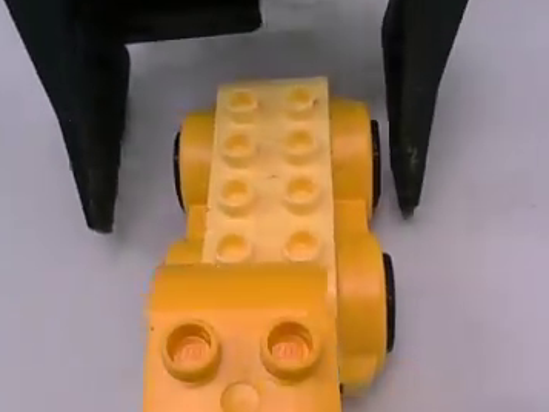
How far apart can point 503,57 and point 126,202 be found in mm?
147

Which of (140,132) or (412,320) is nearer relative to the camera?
(412,320)

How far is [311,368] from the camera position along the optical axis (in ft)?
0.314

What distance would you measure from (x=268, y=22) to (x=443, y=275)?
0.134 m

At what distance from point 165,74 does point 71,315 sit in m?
0.107

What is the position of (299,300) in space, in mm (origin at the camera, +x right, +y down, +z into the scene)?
(4, 16, 104)

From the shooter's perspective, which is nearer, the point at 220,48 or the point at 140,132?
the point at 140,132

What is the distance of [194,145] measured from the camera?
17.4 centimetres

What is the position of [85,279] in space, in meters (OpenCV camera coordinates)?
(-0.060, 0.023, 0.187)

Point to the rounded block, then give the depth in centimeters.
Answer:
(243, 400), 9.4 centimeters

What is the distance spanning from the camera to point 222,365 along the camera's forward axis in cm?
9.7

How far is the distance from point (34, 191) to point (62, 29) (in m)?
0.068

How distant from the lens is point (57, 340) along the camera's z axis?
17.5 cm

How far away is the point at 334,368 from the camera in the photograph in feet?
0.317

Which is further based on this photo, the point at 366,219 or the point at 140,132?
the point at 140,132

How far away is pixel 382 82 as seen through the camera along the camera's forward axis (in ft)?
0.749

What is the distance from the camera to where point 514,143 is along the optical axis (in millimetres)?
206

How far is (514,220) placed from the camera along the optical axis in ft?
0.616
